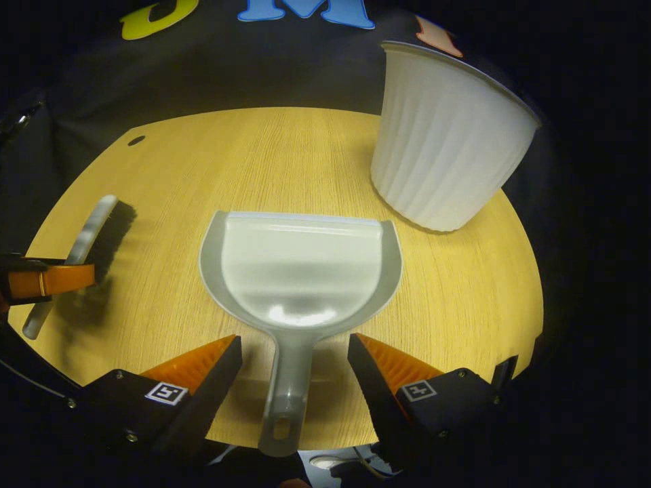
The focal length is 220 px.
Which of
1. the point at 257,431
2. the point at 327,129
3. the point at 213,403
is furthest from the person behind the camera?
the point at 327,129

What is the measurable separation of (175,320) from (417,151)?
0.978 ft

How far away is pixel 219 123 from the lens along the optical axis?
38.6 cm

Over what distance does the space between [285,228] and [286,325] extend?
11.2 cm

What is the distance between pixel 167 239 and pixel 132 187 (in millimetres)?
185

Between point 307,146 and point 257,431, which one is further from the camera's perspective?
point 307,146

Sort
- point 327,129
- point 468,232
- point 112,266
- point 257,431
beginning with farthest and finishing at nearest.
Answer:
point 327,129, point 468,232, point 112,266, point 257,431

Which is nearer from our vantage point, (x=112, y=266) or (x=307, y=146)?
(x=112, y=266)

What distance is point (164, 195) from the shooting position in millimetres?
254

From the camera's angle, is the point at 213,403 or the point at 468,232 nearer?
the point at 213,403

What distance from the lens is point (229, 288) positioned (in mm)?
189

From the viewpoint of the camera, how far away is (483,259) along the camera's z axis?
0.254 meters

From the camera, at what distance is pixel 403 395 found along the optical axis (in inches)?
2.71

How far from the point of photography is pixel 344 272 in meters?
0.216

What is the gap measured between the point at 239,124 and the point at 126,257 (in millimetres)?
365

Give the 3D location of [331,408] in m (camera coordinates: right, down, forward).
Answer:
(0.012, 0.159, 0.143)

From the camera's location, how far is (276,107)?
1.454 ft

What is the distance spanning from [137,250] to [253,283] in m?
0.163

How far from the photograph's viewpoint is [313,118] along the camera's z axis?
16.29 inches

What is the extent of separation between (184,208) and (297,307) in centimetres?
20.2

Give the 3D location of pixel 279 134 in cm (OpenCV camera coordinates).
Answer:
(-7.5, -23.0, 35.9)

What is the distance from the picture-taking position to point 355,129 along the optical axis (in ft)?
1.313

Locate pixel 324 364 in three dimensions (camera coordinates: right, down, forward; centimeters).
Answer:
(0.2, 11.7, 16.6)
